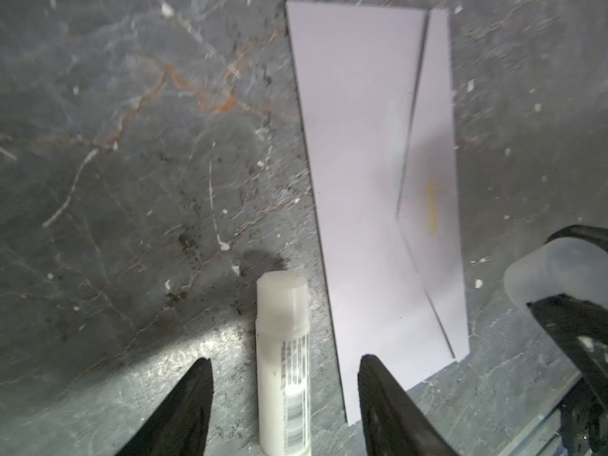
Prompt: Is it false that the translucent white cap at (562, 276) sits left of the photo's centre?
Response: yes

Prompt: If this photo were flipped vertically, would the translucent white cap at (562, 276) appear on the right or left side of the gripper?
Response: right

